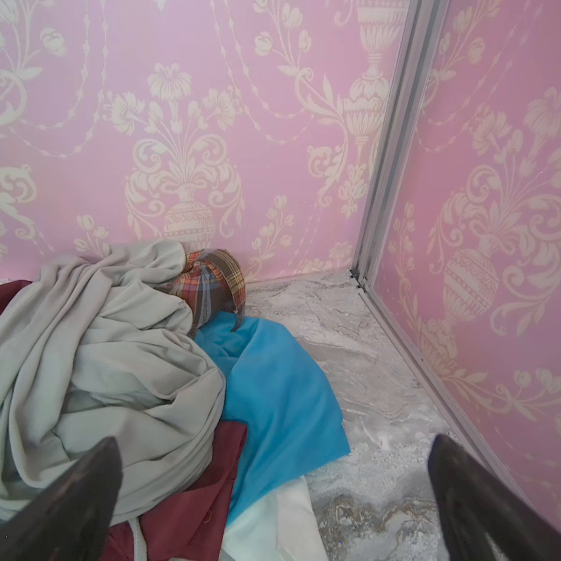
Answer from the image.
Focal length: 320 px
(1) The light grey cloth at column 87, row 367 would fall on which page of a book spread, right or left, if the image is printed as-is?
Solution: left
(2) In an unaltered print of this photo, which half, left or right, should you tell a friend to check for the light grey cloth at column 87, row 367?
Solution: left
